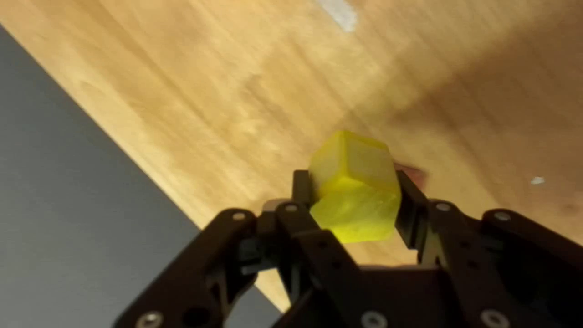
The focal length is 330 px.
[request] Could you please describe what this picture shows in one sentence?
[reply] A black gripper holds a yellow block above a light wooden surface, with a plain grey area beyond the surface's edge on the left.
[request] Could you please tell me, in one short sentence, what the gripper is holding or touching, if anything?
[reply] The gripper is holding a yellow block.
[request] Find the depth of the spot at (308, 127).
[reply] ~275 mm
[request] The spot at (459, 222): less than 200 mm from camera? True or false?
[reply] True
